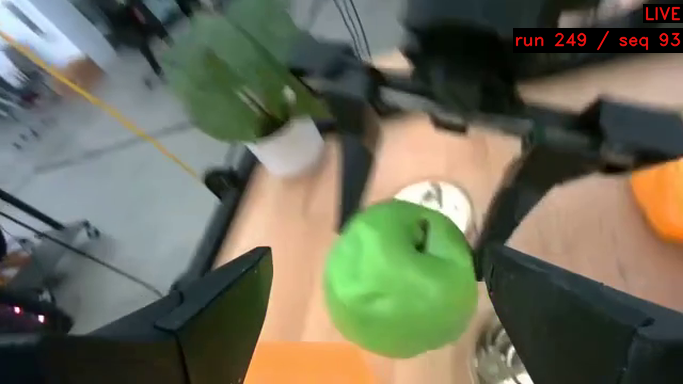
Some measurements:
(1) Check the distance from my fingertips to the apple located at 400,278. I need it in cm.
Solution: 3.7 centimetres
